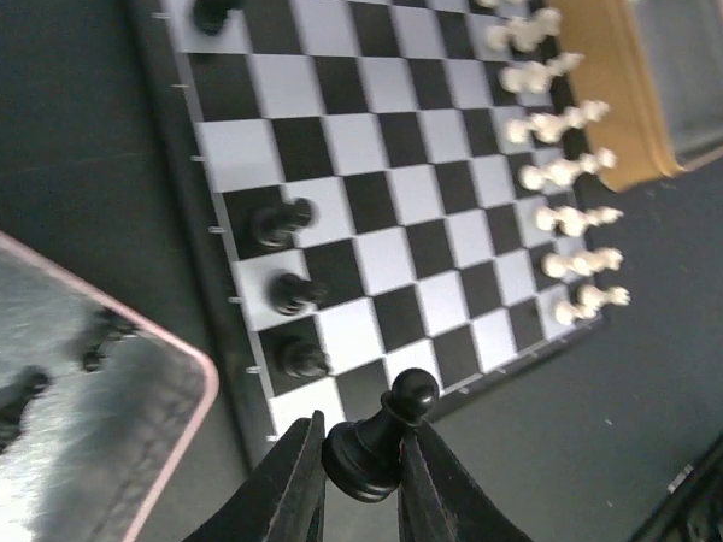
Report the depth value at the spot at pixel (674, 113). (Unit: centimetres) About 47.7 centimetres.
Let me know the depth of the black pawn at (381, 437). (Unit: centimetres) About 8.6 centimetres.
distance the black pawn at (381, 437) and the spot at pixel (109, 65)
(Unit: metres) About 0.204 metres.
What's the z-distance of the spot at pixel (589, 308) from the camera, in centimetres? About 33.2 centimetres.
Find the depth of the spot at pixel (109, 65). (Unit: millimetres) About 206 millimetres.
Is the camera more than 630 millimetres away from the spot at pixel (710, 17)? No.
